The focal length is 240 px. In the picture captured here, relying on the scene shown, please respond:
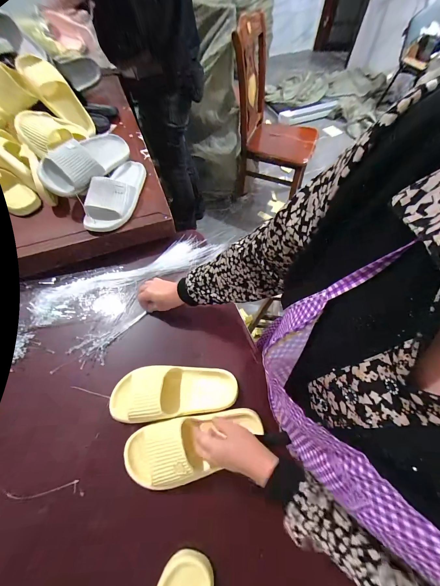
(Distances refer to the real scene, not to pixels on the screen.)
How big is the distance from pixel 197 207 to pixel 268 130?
2.413ft

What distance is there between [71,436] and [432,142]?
26.11 inches

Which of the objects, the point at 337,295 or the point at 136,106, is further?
the point at 136,106

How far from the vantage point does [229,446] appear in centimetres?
38.6

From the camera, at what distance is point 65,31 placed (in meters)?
1.146

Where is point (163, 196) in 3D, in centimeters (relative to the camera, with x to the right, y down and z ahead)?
(-16.6, -28.6, 71.1)

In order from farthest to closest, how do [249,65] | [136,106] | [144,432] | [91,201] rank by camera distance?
[249,65] → [136,106] → [91,201] → [144,432]

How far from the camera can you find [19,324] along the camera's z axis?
57.6cm

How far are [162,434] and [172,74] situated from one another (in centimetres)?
134.3

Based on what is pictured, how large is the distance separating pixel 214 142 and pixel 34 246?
4.444ft

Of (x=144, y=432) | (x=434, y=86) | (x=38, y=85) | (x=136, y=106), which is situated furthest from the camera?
(x=136, y=106)

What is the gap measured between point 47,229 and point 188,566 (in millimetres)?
795

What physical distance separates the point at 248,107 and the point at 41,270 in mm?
1635

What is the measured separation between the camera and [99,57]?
4.146ft

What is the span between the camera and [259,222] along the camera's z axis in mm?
2190

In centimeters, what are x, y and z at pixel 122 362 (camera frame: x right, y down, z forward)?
(-21.9, 15.7, 54.3)

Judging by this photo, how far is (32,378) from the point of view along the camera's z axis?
1.707 feet

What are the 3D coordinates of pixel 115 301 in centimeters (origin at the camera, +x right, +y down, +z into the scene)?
(-26.5, 2.1, 61.0)

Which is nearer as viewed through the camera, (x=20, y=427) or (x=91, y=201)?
(x=20, y=427)

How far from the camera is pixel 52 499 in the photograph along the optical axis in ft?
1.404

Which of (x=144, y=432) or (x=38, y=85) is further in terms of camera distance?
(x=38, y=85)

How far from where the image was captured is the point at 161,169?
1616mm

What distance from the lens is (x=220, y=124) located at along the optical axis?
4.948 feet
